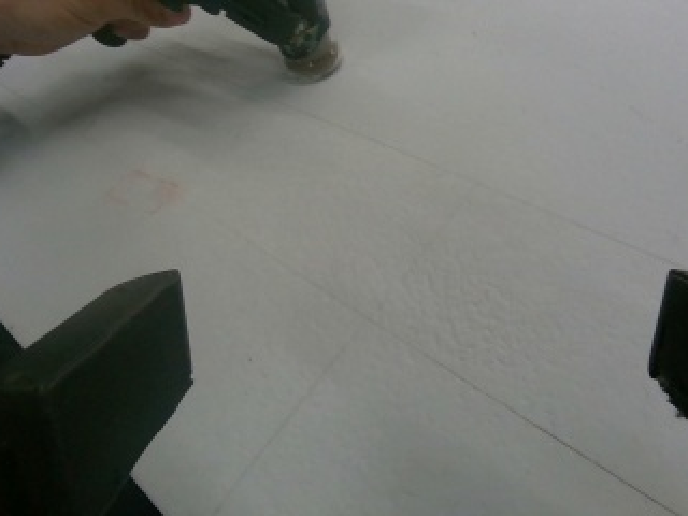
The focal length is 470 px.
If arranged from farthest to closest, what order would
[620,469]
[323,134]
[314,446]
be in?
[323,134]
[314,446]
[620,469]

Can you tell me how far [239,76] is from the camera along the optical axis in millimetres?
338

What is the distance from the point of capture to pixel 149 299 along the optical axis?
77 mm

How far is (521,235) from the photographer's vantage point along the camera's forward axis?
21.5 cm

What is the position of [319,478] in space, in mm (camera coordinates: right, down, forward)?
(-9, 83, 177)

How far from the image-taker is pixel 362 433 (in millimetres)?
182

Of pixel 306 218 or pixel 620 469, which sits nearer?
pixel 620 469

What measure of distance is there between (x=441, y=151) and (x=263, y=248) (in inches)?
4.33

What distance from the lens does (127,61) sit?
381 millimetres

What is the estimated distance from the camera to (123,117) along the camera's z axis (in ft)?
1.11

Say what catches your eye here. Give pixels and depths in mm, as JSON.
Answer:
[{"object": "jar", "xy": [310, 59], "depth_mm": 303}]

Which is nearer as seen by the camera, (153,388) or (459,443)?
(153,388)

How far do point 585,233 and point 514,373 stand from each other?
0.252 ft

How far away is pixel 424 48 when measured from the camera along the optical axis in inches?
12.26

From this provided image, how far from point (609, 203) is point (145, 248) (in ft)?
0.79

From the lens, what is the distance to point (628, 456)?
6.17 inches

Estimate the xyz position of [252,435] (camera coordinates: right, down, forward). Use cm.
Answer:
(-3.7, 7.2, 19.2)

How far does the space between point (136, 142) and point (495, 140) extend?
23.1 cm
